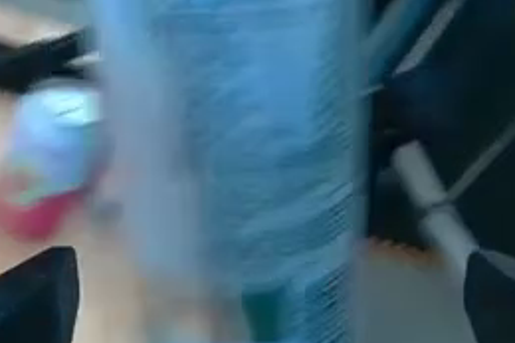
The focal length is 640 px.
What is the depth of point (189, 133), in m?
0.143
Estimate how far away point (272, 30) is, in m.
0.131
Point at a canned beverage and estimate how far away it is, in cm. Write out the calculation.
Pixel: (48, 167)
Opposite edges: (26, 237), (75, 82)
Size in pixels = sqrt((75 - 26)^2 + (237 - 82)^2) = 163 px
Actual size ≈ 13.2 cm
Distance = focal length * actual size / size in pixels = 640 * 13.2 / 163 = 51.8 cm
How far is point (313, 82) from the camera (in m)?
0.139
